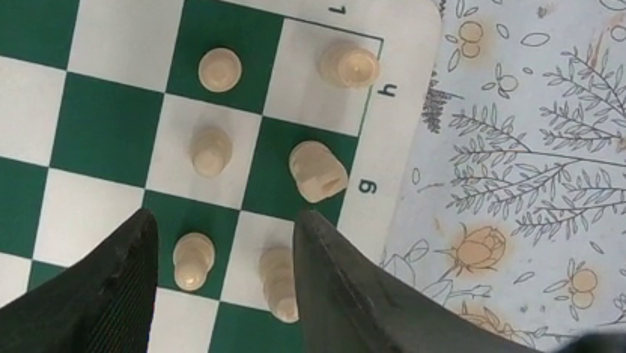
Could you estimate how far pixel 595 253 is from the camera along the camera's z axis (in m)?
0.27

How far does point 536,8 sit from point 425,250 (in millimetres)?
99

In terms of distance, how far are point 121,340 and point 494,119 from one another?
19.2 centimetres

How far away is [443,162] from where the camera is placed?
255 millimetres

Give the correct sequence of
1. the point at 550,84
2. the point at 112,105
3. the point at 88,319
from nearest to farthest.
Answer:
1. the point at 88,319
2. the point at 112,105
3. the point at 550,84

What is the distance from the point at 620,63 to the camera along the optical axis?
25.7 centimetres

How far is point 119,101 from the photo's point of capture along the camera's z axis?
23.2 cm

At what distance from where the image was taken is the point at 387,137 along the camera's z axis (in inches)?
9.79

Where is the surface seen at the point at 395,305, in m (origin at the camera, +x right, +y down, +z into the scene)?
(0.011, 0.018, 0.092)

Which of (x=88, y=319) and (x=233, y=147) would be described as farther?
(x=233, y=147)

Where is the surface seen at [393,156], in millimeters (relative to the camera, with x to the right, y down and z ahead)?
(29, -8, 250)

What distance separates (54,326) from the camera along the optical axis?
0.08 meters

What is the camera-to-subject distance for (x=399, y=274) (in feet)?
0.86

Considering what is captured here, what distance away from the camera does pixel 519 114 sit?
25.5cm

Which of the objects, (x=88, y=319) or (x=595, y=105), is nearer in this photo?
(x=88, y=319)

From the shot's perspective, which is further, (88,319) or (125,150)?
(125,150)

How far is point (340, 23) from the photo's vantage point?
9.37 inches

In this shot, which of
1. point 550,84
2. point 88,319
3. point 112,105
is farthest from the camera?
point 550,84

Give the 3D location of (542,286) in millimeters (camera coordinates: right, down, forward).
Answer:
(89, 43, 270)

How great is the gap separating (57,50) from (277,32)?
80 mm

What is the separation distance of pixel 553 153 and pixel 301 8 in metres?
0.11

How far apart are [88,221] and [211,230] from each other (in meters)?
0.05

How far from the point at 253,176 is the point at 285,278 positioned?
1.55 inches
